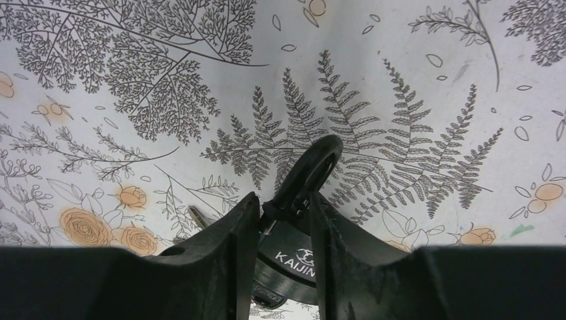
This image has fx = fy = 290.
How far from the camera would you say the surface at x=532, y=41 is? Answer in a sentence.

I'd estimate 12.3 centimetres.

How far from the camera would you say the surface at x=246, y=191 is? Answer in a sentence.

I'd estimate 17.7 centimetres.

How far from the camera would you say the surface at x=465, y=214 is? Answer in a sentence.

I'd estimate 16.7 centimetres.

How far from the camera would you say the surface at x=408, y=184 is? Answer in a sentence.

I'd estimate 16.2 centimetres.

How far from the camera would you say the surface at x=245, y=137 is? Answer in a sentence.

I'd estimate 16.1 centimetres.

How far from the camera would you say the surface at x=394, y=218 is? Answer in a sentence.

I'd estimate 17.4 centimetres.

